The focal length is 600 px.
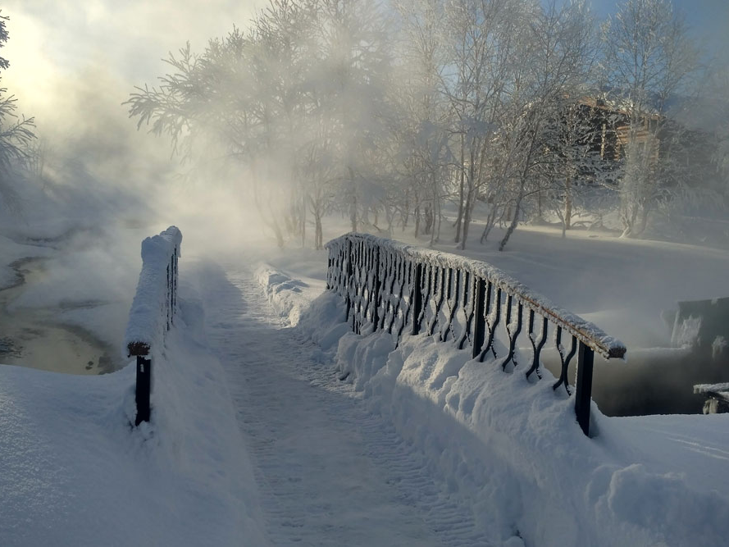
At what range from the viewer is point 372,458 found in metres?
4.82

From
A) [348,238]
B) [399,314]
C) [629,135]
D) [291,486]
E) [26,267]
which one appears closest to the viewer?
[291,486]

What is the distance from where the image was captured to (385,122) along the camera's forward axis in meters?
22.5

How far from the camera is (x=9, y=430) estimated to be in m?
2.88

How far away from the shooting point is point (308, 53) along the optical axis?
890 inches

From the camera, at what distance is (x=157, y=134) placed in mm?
23873

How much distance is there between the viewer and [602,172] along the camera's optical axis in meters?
28.1

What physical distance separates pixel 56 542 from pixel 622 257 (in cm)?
2156

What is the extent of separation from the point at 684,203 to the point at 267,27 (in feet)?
65.6

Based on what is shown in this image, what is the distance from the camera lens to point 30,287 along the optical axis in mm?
16248

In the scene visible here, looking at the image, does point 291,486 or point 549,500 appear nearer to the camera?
point 549,500

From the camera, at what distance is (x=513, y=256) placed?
20664 mm

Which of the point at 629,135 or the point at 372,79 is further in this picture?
the point at 629,135

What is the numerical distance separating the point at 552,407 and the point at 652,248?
21.5 metres

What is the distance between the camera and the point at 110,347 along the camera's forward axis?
9.85 metres

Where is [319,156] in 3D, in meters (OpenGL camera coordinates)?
(-1.71, 4.47, -23.02)

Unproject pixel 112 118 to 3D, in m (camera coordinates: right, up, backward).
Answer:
(-31.05, 19.13, -75.20)

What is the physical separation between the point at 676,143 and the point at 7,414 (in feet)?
101

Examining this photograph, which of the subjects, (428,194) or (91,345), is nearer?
(91,345)

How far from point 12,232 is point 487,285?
32862 millimetres

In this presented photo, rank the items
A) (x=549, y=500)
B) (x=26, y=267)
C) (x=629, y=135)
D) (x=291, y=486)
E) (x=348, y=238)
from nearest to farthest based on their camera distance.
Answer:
(x=549, y=500) < (x=291, y=486) < (x=348, y=238) < (x=26, y=267) < (x=629, y=135)

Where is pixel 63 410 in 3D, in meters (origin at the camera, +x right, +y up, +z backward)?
(-1.64, -0.75, -3.33)

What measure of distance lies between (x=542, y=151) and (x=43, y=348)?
1886 centimetres
